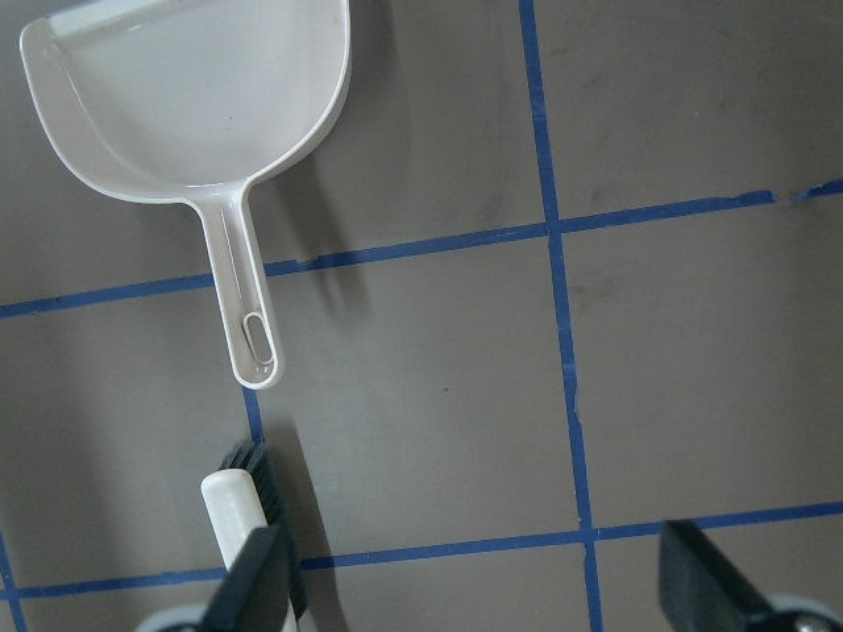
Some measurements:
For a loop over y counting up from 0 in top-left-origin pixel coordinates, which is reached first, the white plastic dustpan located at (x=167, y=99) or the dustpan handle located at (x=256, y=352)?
The white plastic dustpan
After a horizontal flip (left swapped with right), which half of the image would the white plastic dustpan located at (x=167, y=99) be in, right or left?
Right
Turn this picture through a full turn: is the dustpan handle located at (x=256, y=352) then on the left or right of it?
Left
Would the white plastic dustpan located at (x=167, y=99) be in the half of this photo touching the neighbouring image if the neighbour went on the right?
No
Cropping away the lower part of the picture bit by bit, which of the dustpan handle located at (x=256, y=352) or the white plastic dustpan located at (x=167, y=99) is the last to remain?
The white plastic dustpan
